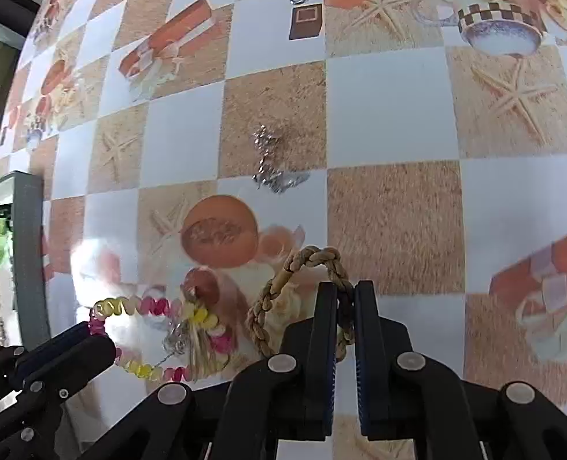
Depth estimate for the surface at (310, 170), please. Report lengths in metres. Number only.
0.185
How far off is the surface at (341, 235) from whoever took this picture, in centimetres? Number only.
17.7
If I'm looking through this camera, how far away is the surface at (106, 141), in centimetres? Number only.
25.7
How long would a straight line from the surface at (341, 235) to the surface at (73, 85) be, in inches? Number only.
12.0
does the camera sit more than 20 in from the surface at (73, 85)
no
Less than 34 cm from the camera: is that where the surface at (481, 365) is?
yes
